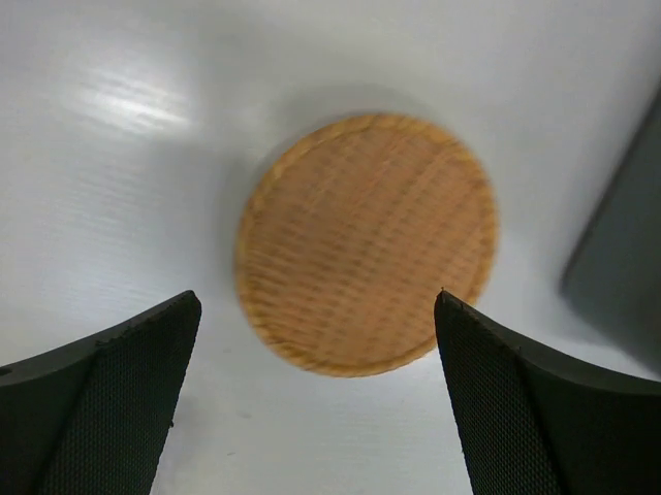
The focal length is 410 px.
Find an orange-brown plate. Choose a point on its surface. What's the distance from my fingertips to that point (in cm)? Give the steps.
Where the fingertips would meet: pixel (313, 296), depth ≈ 14.9 cm
Orange-brown plate: pixel (367, 242), depth ≈ 27.4 cm
Ahead = object depth - fingertip depth = 27.4 - 14.9 = 12.5 cm
Right of the fingertips ≈ 3.1 cm
Down from the fingertips ≈ -2.2 cm
Straight-line distance = √(ahead² + right² + down²) = √(12.5² + 3.1² + (-2.2)²) = 13.1 cm
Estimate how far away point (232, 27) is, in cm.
22.0
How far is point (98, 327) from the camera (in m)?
0.252
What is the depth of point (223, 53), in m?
0.223
